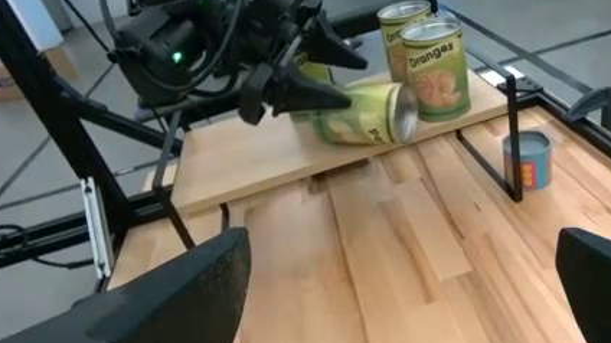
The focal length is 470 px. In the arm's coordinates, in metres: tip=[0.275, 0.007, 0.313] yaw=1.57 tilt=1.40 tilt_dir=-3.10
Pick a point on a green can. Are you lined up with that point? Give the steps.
Green can: at (433, 36)
Spot straight below the gripper: below the image
Gap right in the image ≈ 0.044 m
Gap up in the image ≈ 0.407 m
Image right, in the arm's axes = (cos(yaw), sin(yaw)) = (cos(1.57), sin(1.57)) = (0.001, 1.000)
Image up, in the arm's axes = (-sin(yaw), cos(yaw)) = (-1.000, 0.001)
Move = gap right * image right + gap up * image up = 0.044 * (0.001, 1.000) + 0.407 * (-1.000, 0.001) = (-0.407, 0.044) m
New position = tip + move = (0.275, 0.007) + (-0.407, 0.044) = (-0.132, 0.051) m
Distance to move = sqrt((-0.407)^2 + 0.044^2) = 0.409 m
Lined up (within 0.02 m)? 0.409 >= 0.02, so no
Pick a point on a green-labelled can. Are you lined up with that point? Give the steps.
Green-labelled can: at (378, 120)
Spot straight below the gripper: below the image
Gap right in the image ≈ -0.027 m
Gap up in the image ≈ 0.358 m
Image right, in the arm's axes = (cos(yaw), sin(yaw)) = (cos(1.57), sin(1.57)) = (0.001, 1.000)
Image up, in the arm's axes = (-sin(yaw), cos(yaw)) = (-1.000, 0.001)
Move = gap right * image right + gap up * image up = -0.027 * (0.001, 1.000) + 0.358 * (-1.000, 0.001) = (-0.358, -0.027) m
New position = tip + move = (0.275, 0.007) + (-0.358, -0.027) = (-0.083, -0.020) m
Distance to move = sqrt((-0.358)^2 + (-0.027)^2) = 0.359 m
Lined up (within 0.02 m)? 0.359 >= 0.02, so no
